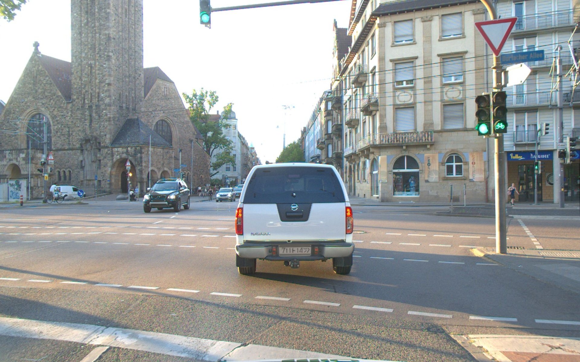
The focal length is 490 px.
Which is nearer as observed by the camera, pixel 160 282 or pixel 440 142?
pixel 160 282

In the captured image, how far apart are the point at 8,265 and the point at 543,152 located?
37.7 metres

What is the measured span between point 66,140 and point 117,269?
225ft

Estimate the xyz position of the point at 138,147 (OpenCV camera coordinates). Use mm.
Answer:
(-20828, -3854, 65041)

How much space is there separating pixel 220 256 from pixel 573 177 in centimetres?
3916

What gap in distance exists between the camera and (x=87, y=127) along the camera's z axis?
68.5 meters

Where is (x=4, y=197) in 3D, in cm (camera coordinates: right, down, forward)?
(-2872, 184, 4820)

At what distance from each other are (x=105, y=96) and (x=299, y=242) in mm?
66781

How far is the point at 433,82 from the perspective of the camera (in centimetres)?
4023

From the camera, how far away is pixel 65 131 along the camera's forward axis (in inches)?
2754

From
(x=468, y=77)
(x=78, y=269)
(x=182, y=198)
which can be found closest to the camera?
(x=78, y=269)

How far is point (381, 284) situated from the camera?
6969 millimetres

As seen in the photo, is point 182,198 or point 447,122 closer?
point 182,198

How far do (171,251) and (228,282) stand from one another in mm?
3712

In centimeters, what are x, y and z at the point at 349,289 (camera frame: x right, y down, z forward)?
(77, 148, 678)

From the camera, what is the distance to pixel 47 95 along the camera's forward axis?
7134 centimetres

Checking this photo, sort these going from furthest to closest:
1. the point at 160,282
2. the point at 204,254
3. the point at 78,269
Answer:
the point at 204,254, the point at 78,269, the point at 160,282

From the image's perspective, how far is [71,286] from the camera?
7.20 meters

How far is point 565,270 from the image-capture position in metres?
7.94

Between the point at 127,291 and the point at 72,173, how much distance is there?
69312mm

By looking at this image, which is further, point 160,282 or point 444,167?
point 444,167

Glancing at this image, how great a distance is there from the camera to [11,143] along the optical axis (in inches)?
2925

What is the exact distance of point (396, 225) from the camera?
15823 millimetres
